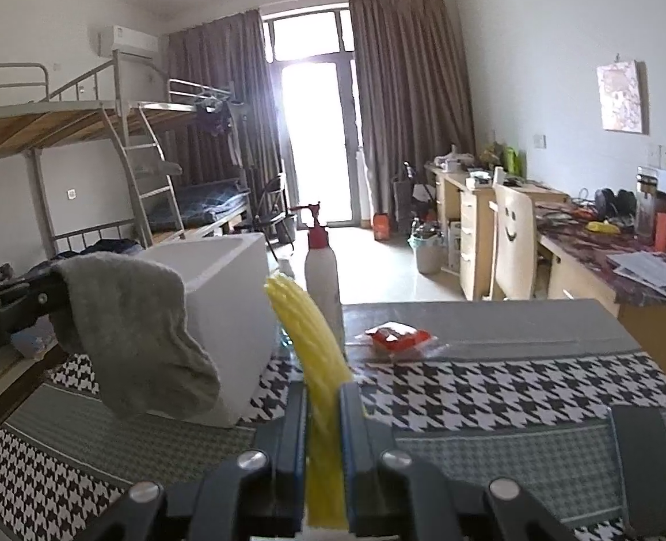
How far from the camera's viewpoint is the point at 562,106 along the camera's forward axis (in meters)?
1.471

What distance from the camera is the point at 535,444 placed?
26.6cm

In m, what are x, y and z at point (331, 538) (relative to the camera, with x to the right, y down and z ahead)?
(0.000, 0.192, 0.201)

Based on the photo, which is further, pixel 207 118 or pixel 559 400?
pixel 207 118

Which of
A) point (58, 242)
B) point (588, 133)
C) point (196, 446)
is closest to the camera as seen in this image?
point (196, 446)

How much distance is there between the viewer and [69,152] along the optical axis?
2.226 meters

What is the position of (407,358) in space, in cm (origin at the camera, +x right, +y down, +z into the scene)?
(9.4, 10.8, 42.5)

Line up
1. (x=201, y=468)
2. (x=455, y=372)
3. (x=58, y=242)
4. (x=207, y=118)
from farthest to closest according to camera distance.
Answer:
(x=207, y=118), (x=58, y=242), (x=455, y=372), (x=201, y=468)

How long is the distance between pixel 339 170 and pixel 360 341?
3593mm

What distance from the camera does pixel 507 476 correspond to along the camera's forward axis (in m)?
0.239

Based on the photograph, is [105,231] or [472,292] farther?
[105,231]

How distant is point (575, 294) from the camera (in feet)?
2.355

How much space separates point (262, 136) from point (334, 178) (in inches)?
36.76

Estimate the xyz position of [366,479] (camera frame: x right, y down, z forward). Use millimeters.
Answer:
(8, 45, 67)

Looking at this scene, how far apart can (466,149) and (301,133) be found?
1.794 m

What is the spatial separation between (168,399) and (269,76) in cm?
395.6

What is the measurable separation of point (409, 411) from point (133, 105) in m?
2.287

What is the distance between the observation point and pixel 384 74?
3.266m

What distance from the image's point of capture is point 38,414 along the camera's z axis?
33.7 cm

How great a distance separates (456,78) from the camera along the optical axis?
10.376 ft

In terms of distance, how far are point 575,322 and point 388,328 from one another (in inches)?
11.96

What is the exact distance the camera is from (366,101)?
3396mm

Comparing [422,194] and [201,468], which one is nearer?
[201,468]
